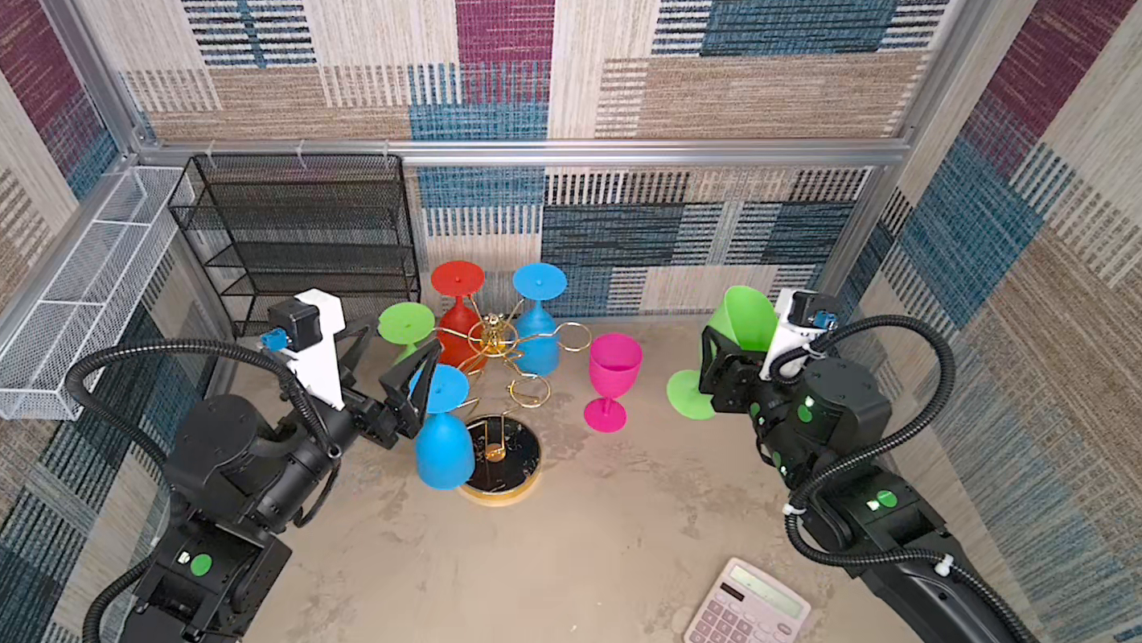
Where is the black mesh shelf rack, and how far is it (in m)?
(260, 229), 1.090 m
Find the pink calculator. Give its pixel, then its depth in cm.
(745, 607), 85.3 cm
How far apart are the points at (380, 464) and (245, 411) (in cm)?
61.7
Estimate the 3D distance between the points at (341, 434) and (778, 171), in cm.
88.4
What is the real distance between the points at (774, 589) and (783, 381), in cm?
39.0
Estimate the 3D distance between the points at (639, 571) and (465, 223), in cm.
65.6
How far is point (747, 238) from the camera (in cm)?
113.2
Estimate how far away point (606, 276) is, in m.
1.196
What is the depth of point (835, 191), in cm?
105.3
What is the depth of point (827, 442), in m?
0.515
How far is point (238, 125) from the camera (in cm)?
93.4
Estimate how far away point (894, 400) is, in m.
1.028
